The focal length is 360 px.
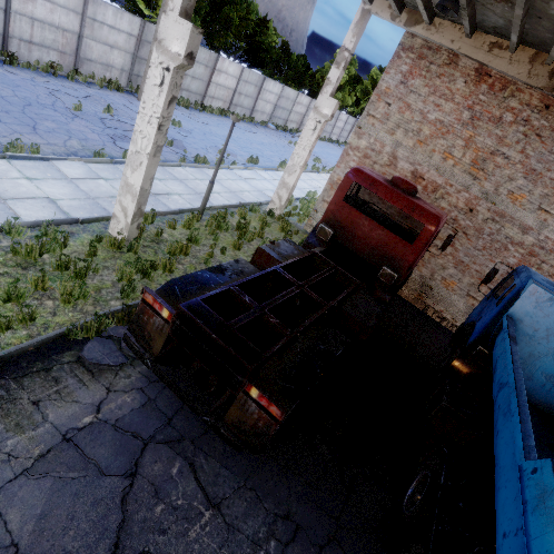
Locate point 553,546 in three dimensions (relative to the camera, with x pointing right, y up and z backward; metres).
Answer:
(1.93, -1.87, -2.39)

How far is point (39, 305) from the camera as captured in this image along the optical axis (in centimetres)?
632

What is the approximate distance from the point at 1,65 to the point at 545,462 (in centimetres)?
2103

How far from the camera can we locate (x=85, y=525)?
413 cm

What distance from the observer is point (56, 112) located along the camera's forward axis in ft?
44.4

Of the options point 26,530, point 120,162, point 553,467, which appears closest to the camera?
point 553,467

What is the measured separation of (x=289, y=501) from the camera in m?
5.27

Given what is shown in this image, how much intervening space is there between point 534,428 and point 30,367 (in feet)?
27.1

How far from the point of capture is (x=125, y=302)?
7.18 m

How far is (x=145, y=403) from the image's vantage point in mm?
5629

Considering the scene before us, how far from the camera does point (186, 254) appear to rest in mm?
9295

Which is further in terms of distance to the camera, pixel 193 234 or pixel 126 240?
pixel 193 234

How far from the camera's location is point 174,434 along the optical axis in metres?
5.37

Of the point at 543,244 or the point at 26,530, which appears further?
the point at 543,244

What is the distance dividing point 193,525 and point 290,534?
1.34m

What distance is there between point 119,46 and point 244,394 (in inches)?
845

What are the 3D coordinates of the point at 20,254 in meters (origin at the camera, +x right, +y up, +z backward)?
(-4.80, 0.45, -7.09)

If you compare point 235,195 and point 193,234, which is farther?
point 235,195

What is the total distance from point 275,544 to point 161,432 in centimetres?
213

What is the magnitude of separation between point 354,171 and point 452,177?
439 cm

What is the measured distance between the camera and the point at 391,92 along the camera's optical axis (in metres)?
11.8

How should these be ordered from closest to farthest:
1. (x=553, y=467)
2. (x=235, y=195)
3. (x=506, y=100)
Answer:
(x=553, y=467) → (x=506, y=100) → (x=235, y=195)

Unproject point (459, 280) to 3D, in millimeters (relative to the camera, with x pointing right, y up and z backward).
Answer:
(6469, -109, -12068)
